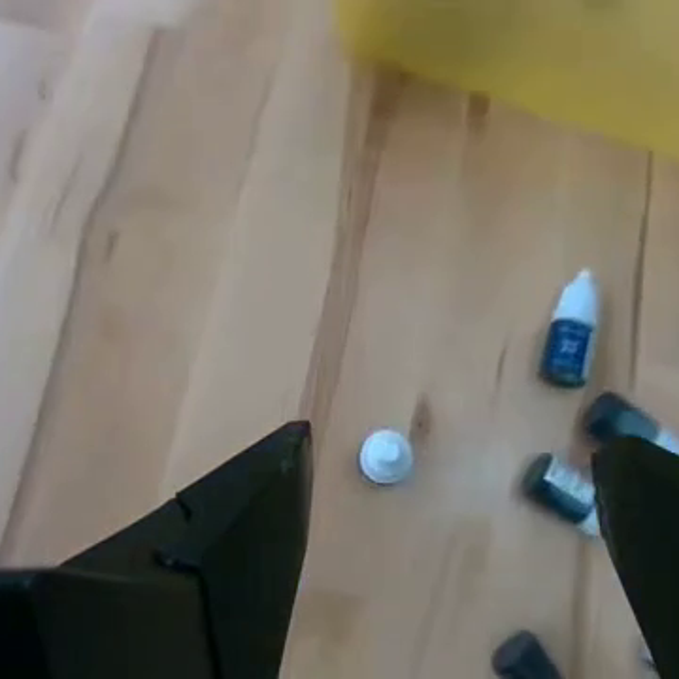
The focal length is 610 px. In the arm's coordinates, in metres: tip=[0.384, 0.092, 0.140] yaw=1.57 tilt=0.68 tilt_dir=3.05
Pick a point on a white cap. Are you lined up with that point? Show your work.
White cap: pixel (385, 455)
Spot straight below the gripper: (410, 506)
Error right in the image ≈ -0.011 m
Error up in the image ≈ 0.014 m
Image right, in the arm's axes = (cos(yaw), sin(yaw)) = (cos(1.57), sin(1.57)) = (0.001, 1.000)
Image up, in the arm's axes = (-sin(yaw), cos(yaw)) = (-1.000, 0.001)
Move = error right × image right + error up × image up = -0.011 × (0.001, 1.000) + 0.014 × (-1.000, 0.001) = (-0.014, -0.011) m
New position = tip + move = (0.384, 0.092) + (-0.014, -0.011) = (0.370, 0.081) m
Distance to move = √((-0.014)² + (-0.011)²) = 0.018 m
Lined up (within 0.02 m)? 0.018 < 0.02, so yes
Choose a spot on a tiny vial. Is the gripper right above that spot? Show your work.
Tiny vial: pixel (557, 487)
Spot straight below the gripper: (410, 506)
Error right in the image ≈ 0.052 m
Error up in the image ≈ 0.006 m
Image right, in the arm's axes = (cos(yaw), sin(yaw)) = (cos(1.57), sin(1.57)) = (0.001, 1.000)
Image up, in the arm's axes = (-sin(yaw), cos(yaw)) = (-1.000, 0.001)
Move = error right × image right + error up × image up = 0.052 × (0.001, 1.000) + 0.006 × (-1.000, 0.001) = (-0.006, 0.052) m
New position = tip + move = (0.384, 0.092) + (-0.006, 0.052) = (0.378, 0.144) m
Distance to move = √((-0.006)² + 0.052²) = 0.052 m
Lined up (within 0.02 m)? 0.052 ≥ 0.02, so no
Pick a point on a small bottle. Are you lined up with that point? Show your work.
Small bottle: pixel (574, 321)
Spot straight below the gripper: (410, 506)
Error right in the image ≈ 0.063 m
Error up in the image ≈ 0.068 m
Image right, in the arm's axes = (cos(yaw), sin(yaw)) = (cos(1.57), sin(1.57)) = (0.001, 1.000)
Image up, in the arm's axes = (-sin(yaw), cos(yaw)) = (-1.000, 0.001)
Move = error right × image right + error up × image up = 0.063 × (0.001, 1.000) + 0.068 × (-1.000, 0.001) = (-0.068, 0.063) m
New position = tip + move = (0.384, 0.092) + (-0.068, 0.063) = (0.316, 0.155) m
Distance to move = √((-0.068)² + 0.063²) = 0.093 m
Lined up (within 0.02 m)? 0.093 ≥ 0.02, so no
